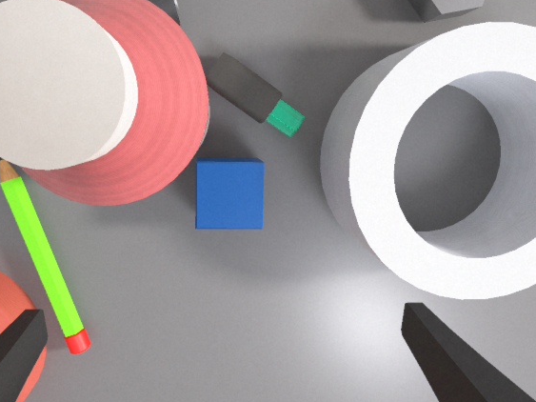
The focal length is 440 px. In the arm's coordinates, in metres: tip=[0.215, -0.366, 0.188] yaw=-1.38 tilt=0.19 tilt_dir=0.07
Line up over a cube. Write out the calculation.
Cube: at (228, 192)
Spot straight below the gripper: (218, 217)
Error right in the picture ≈ 0.004 m
Error up in the picture ≈ 0.017 m
Picture right, in the arm's axes = (cos(yaw), sin(yaw)) = (cos(-1.38), sin(-1.38)) = (0.190, -0.982)
Picture up, in the arm's axes = (-sin(yaw), cos(yaw)) = (0.982, 0.190)
Move = error right * picture right + error up * picture up = 0.004 * (0.190, -0.982) + 0.017 * (0.982, 0.190) = (0.017, -0.001) m
Target = tip + move = (0.215, -0.366) + (0.017, -0.001) = (0.232, -0.367) m
Length of the move = sqrt(0.017^2 + (-0.001)^2) = 0.017 m
Already lined up (within 0.02 m)? 0.017 < 0.02, so yes
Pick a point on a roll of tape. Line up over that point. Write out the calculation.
Roll of tape: at (374, 132)
Spot straight below the gripper: (218, 217)
Error right in the picture ≈ 0.061 m
Error up in the picture ≈ 0.043 m
Picture right, in the arm's axes = (cos(yaw), sin(yaw)) = (cos(-1.38), sin(-1.38)) = (0.190, -0.982)
Picture up, in the arm's axes = (-sin(yaw), cos(yaw)) = (0.982, 0.190)
Move = error right * picture right + error up * picture up = 0.061 * (0.190, -0.982) + 0.043 * (0.982, 0.190) = (0.054, -0.052) m
Target = tip + move = (0.215, -0.366) + (0.054, -0.052) = (0.269, -0.418) m
Length of the move = sqrt(0.054^2 + (-0.052)^2) = 0.075 m
Already lined up (within 0.02 m)? 0.075 >= 0.02, so no
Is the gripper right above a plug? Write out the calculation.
Plug: at (252, 94)
Spot straight below the gripper: (218, 217)
Error right in the picture ≈ 0.016 m
Error up in the picture ≈ 0.060 m
Picture right, in the arm's axes = (cos(yaw), sin(yaw)) = (cos(-1.38), sin(-1.38)) = (0.190, -0.982)
Picture up, in the arm's axes = (-sin(yaw), cos(yaw)) = (0.982, 0.190)
Move = error right * picture right + error up * picture up = 0.016 * (0.190, -0.982) + 0.060 * (0.982, 0.190) = (0.062, -0.004) m
Target = tip + move = (0.215, -0.366) + (0.062, -0.004) = (0.277, -0.370) m
Length of the move = sqrt(0.062^2 + (-0.004)^2) = 0.062 m
Lined up (within 0.02 m)? 0.062 >= 0.02, so no
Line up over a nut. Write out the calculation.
Nut: at (444, 5)
Spot straight below the gripper: (218, 217)
Error right in the picture ≈ 0.102 m
Error up in the picture ≈ 0.099 m
Picture right, in the arm's axes = (cos(yaw), sin(yaw)) = (cos(-1.38), sin(-1.38)) = (0.190, -0.982)
Picture up, in the arm's axes = (-sin(yaw), cos(yaw)) = (0.982, 0.190)
Move = error right * picture right + error up * picture up = 0.102 * (0.190, -0.982) + 0.099 * (0.982, 0.190) = (0.117, -0.081) m
Target = tip + move = (0.215, -0.366) + (0.117, -0.081) = (0.332, -0.447) m
Length of the move = sqrt(0.117^2 + (-0.081)^2) = 0.142 m
Already lined up (within 0.02 m)? 0.142 >= 0.02, so no
